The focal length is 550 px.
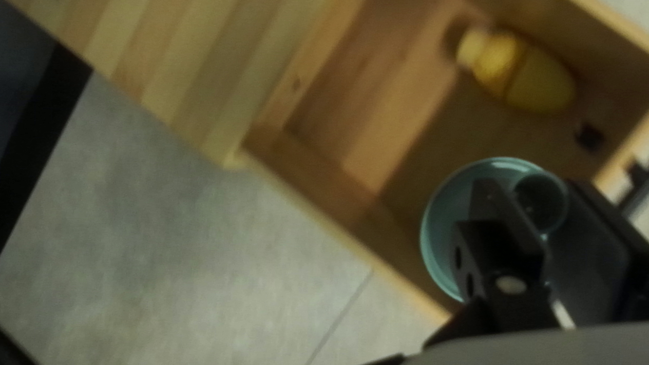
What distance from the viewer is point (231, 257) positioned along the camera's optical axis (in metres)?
0.464

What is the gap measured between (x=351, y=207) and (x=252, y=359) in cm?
19.8

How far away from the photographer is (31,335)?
534 mm

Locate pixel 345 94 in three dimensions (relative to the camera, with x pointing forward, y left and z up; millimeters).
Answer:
(415, -16, 65)

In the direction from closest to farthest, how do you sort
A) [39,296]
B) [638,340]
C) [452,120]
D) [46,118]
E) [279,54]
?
[638,340] < [279,54] < [452,120] < [39,296] < [46,118]

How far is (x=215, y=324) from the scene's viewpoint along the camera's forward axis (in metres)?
0.471

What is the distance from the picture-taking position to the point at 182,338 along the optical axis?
48.2 centimetres

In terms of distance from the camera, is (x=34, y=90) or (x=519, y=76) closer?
(x=519, y=76)

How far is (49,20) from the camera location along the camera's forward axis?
313 mm

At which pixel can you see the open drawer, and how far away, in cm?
(364, 119), 41.5 cm

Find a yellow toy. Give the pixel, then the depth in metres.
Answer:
(524,73), 0.361 metres

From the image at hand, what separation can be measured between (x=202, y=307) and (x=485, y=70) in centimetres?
29.8

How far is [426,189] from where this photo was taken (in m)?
0.407

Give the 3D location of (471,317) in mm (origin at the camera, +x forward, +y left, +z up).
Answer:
(111, -30, -28)

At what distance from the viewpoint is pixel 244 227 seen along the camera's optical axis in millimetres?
459

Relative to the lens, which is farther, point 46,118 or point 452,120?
point 46,118

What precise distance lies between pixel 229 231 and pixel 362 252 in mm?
212

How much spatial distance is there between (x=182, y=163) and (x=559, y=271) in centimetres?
37.4

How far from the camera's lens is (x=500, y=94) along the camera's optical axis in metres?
0.377
